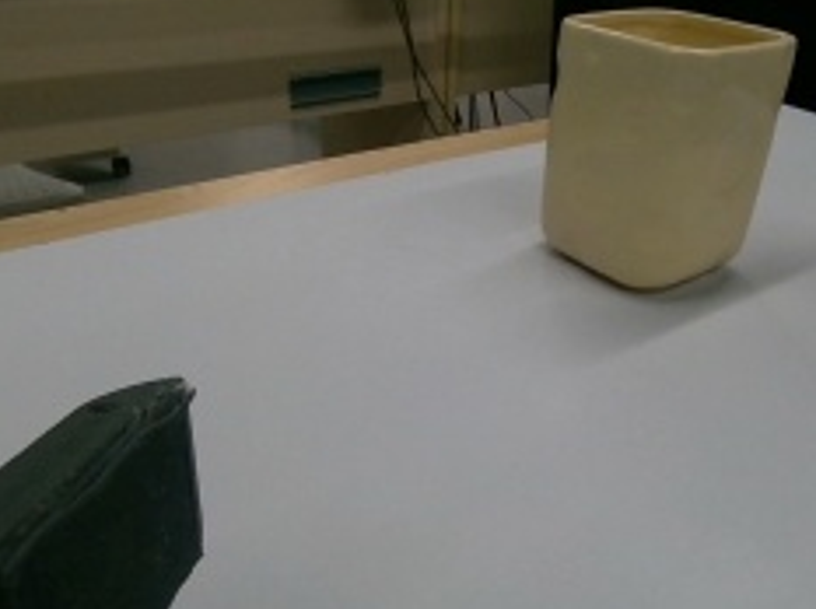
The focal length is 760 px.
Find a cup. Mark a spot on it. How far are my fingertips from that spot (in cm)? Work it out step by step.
Where the fingertips would meet: at (521, 414), depth ≈ 11.4 cm
Cup: at (660, 141), depth ≈ 31.2 cm
Forward = object depth − fingertip depth = 31.2 − 11.4 = 19.8 cm
Right of the fingertips ≈ 7.4 cm
Down from the fingertips ≈ -9.9 cm
Distance = √(forward² + right² + down²) = √(19.8² + 7.4² + (-9.9)²) = 23.3 cm
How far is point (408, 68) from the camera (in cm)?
162.2
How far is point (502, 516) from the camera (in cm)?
23.4
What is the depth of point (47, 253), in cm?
36.5
